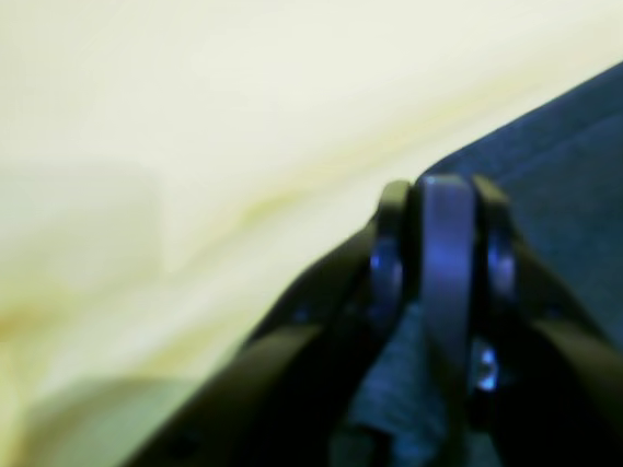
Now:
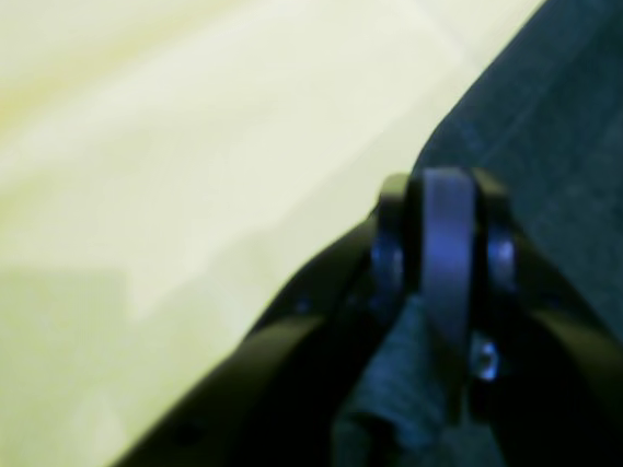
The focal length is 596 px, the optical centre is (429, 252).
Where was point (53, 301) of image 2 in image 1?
hidden
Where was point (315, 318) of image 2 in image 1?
on the gripper
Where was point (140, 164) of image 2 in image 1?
hidden
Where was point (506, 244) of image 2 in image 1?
on the gripper
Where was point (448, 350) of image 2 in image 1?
on the gripper
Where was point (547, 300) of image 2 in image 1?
on the gripper
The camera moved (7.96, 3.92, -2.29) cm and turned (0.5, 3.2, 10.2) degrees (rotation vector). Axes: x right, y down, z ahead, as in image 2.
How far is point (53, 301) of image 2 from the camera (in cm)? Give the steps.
In image 1: hidden, so can't triangulate
Depth ≈ 18.2 cm
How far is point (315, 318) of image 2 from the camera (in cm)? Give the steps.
In image 1: it moves with the camera, so can't triangulate
Depth ≈ 8.8 cm
